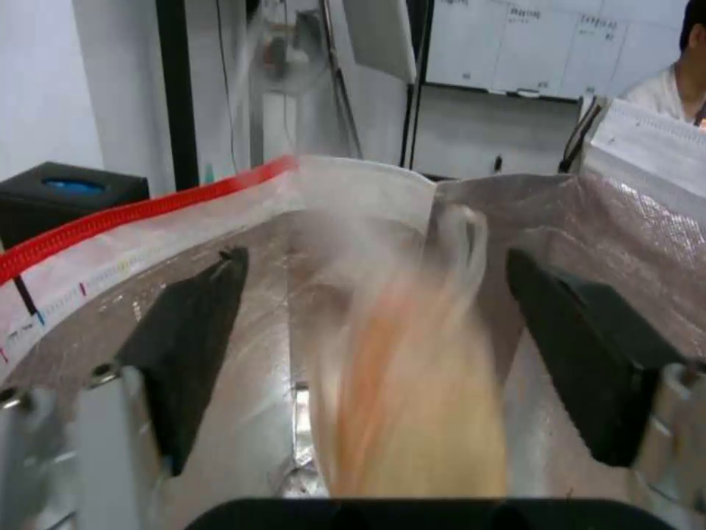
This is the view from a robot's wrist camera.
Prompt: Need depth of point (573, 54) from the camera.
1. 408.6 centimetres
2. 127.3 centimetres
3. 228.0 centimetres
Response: 3.

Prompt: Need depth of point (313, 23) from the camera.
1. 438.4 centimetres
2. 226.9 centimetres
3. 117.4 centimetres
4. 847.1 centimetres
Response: 2.

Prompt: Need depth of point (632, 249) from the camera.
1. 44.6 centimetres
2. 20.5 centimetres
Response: 2.

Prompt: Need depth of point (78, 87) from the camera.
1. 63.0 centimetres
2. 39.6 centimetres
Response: 1.

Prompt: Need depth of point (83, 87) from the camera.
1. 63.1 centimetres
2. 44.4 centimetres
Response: 1.

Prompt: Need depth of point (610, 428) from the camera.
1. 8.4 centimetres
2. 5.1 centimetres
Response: 1.

